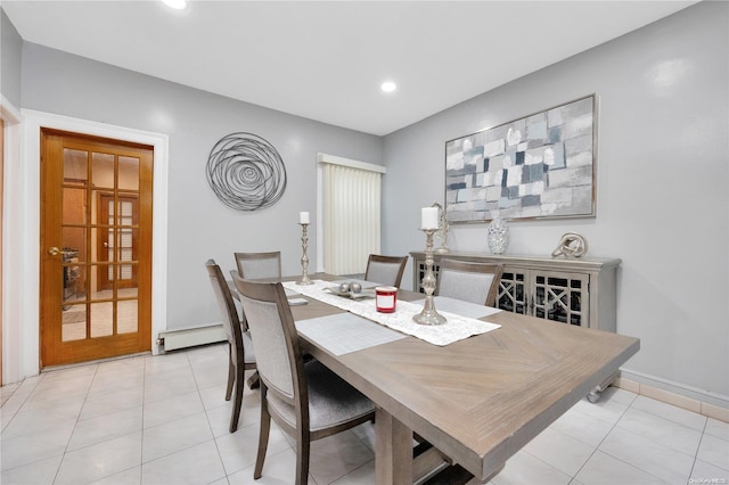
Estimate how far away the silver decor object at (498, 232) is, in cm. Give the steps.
Endpoints: (497, 214), (497, 254)
Actual size ≈ 36.8 cm
Size in the image = 254 - 214 = 40 px
Focal length ≈ 310 px
Distance from the camera = focal length · actual size / size in the image = 310 · 36.8 / 40 = 285.2 cm
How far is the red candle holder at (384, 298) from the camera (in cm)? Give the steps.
Endpoints: (386, 286), (386, 313)
Actual size ≈ 13.8 cm
Size in the image = 313 - 286 = 27 px
Distance from the camera = focal length · actual size / size in the image = 310 · 13.8 / 27 = 158.4 cm
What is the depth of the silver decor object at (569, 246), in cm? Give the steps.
Endpoints: (552, 251), (588, 251)
Actual size ≈ 27.6 cm
Size in the image = 588 - 552 = 36 px
Distance from the camera = focal length · actual size / size in the image = 310 · 27.6 / 36 = 237.7 cm
